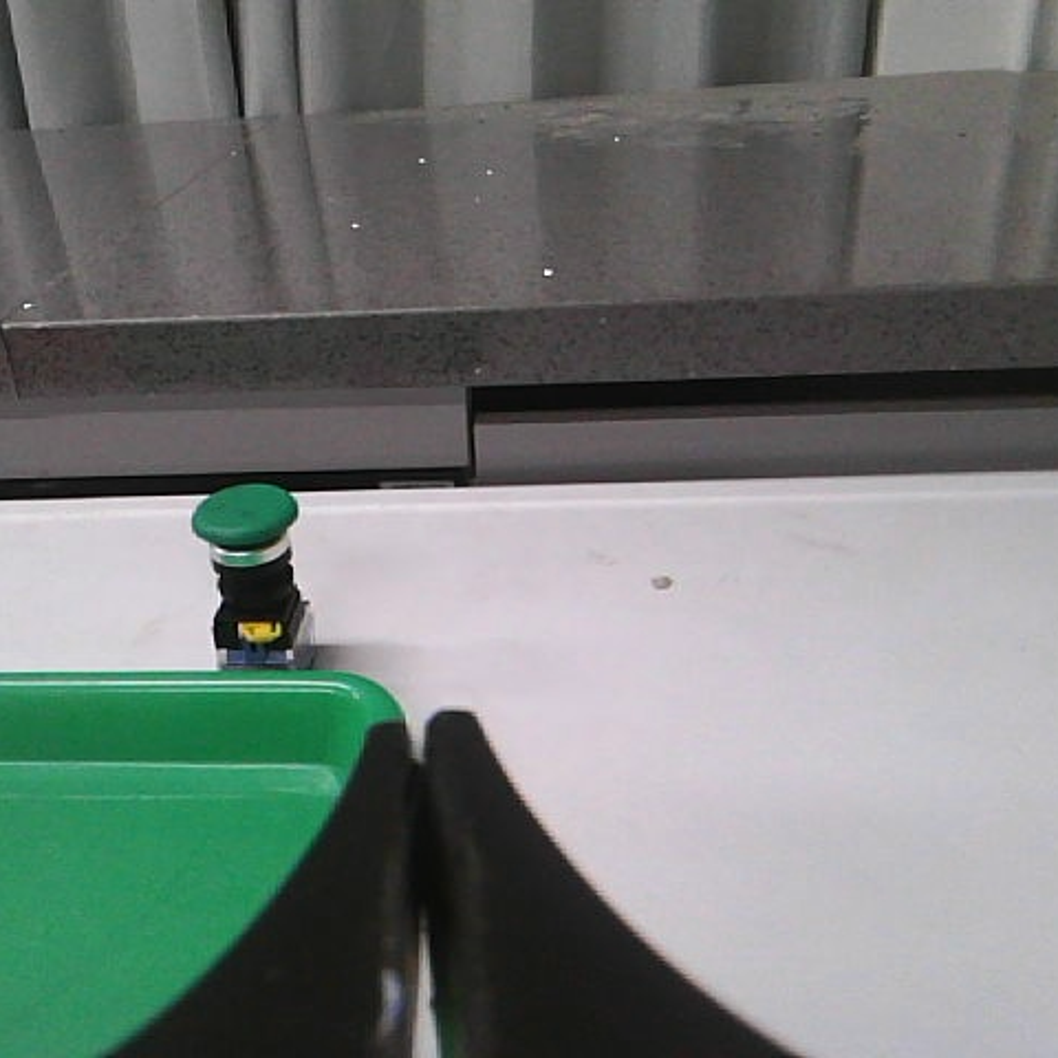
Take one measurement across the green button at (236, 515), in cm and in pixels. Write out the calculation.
True size: about 3.7 cm
Endpoints: (192, 515), (296, 515)
Size in pixels = 296 - 192 = 104 px
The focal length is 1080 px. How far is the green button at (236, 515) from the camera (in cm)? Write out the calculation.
Depth = focal length * true size / size in pixels = 1080 * 3.7 / 104 = 38.4 cm
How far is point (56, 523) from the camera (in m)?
0.557
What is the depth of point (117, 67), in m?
1.055
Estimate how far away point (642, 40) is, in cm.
98.7
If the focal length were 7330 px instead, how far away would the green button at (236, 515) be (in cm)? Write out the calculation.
Depth = focal length * true size / size in pixels = 7330 * 3.7 / 104 = 260.8 cm
